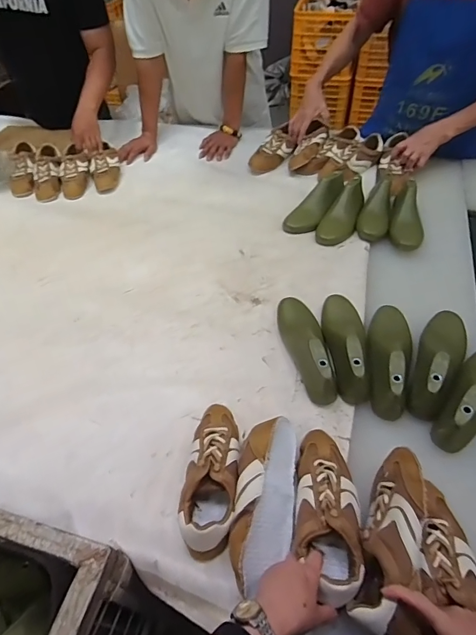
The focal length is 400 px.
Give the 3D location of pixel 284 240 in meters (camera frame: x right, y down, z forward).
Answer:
(0.117, -0.191, 1.016)

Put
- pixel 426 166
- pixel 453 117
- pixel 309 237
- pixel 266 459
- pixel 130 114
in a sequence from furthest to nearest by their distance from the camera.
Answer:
1. pixel 130 114
2. pixel 426 166
3. pixel 453 117
4. pixel 309 237
5. pixel 266 459

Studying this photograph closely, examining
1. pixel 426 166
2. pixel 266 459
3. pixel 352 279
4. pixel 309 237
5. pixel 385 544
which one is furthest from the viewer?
pixel 426 166

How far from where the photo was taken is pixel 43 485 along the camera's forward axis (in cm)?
64.3

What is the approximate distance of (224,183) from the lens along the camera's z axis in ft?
4.019

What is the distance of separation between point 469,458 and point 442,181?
2.910 feet

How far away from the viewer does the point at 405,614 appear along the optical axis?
19.01 inches

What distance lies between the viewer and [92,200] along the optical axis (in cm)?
119.0

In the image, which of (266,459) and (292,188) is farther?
(292,188)

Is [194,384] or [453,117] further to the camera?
[453,117]

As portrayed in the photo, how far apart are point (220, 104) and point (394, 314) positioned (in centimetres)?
101.3

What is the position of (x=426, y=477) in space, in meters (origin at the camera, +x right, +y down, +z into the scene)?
(0.306, 0.260, 0.658)

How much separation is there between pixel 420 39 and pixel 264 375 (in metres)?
1.013

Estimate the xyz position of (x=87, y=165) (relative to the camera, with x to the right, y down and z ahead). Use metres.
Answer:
(-0.485, -0.487, 1.286)

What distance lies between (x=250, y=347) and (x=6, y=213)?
35.02 inches

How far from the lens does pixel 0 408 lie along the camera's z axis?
2.501 ft

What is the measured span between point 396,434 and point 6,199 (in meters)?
1.284

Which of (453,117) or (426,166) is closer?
(453,117)

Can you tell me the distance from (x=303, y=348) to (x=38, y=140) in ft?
4.537

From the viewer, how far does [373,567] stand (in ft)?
1.733

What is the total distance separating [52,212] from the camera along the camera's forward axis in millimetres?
1148

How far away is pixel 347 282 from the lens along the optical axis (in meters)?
0.908

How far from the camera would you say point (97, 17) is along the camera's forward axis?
1.313m
